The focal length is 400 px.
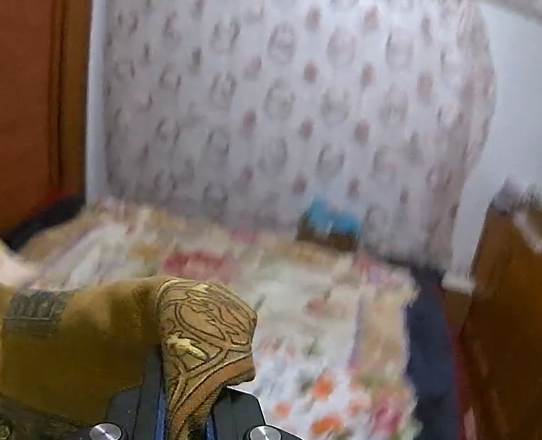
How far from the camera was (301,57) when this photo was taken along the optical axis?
2.044m

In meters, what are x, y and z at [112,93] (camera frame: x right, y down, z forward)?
(-0.947, -0.811, 2.251)

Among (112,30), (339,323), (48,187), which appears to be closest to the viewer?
(339,323)

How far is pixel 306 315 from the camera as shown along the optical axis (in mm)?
1153

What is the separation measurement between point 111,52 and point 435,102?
1.895m

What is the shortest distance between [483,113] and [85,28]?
232.2 cm

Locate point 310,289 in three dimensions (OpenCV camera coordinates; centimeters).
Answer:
(13.6, 22.7, 131.5)

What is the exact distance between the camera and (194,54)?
2.121 meters

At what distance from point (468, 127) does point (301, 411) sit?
77.57 inches

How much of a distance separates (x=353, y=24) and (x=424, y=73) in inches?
17.77

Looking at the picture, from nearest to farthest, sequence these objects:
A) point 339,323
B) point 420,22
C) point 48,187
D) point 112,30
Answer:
point 339,323, point 48,187, point 420,22, point 112,30

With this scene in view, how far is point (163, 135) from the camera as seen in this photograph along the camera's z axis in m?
2.286

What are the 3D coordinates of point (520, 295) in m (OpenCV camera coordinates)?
(1.125, 0.292, 1.485)

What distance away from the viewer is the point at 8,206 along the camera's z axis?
1180 mm

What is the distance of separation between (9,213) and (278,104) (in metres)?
1.484

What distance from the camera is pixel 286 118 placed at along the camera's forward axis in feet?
7.071

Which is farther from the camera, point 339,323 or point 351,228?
point 351,228

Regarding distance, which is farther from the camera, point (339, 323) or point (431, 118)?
point (431, 118)

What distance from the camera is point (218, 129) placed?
2.226 m

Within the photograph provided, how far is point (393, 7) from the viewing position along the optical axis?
1.859m

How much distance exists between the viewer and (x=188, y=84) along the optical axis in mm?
2176

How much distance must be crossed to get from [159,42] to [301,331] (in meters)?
1.850
